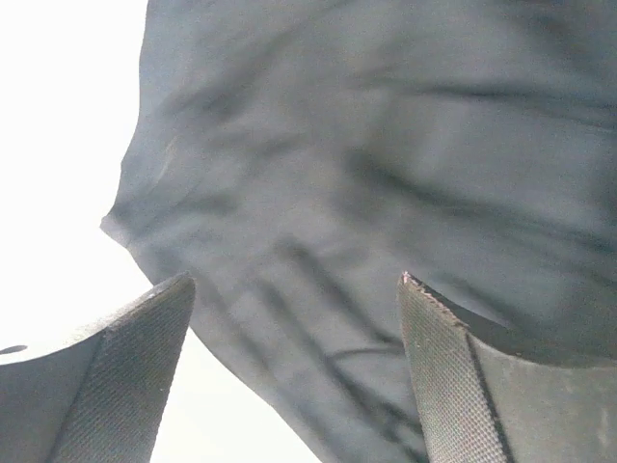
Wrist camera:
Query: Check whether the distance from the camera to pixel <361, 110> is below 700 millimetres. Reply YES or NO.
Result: YES.
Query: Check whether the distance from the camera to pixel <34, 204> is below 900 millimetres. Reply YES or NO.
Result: YES.
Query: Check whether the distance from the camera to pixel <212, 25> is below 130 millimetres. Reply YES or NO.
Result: NO.
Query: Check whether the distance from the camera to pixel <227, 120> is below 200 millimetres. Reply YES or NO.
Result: NO.
